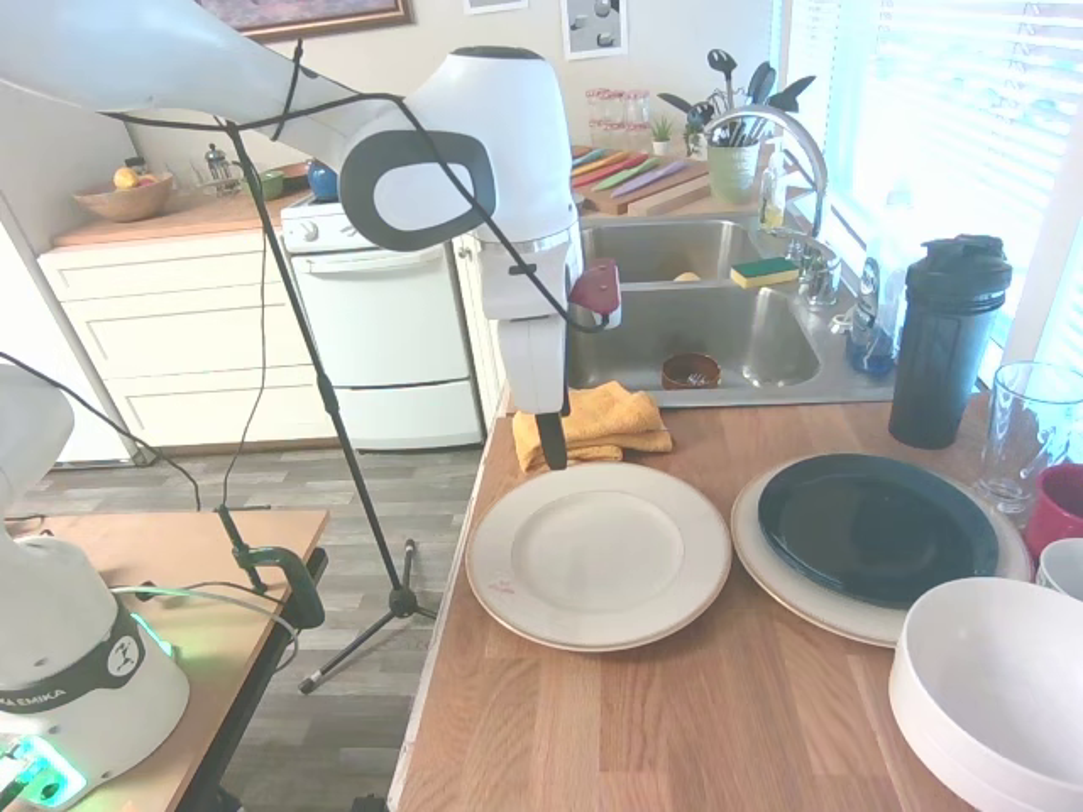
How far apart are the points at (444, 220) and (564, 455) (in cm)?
24.2
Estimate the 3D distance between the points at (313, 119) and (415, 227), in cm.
15.3
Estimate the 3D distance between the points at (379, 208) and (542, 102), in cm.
13.6
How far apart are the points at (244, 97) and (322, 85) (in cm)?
6.0
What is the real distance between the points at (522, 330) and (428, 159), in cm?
13.6
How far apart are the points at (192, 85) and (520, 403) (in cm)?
32.7
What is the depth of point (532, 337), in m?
0.49
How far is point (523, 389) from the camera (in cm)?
50.8
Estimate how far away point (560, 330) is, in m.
0.49
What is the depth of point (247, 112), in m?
0.51
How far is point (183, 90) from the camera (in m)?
0.46
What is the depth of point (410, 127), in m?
0.45
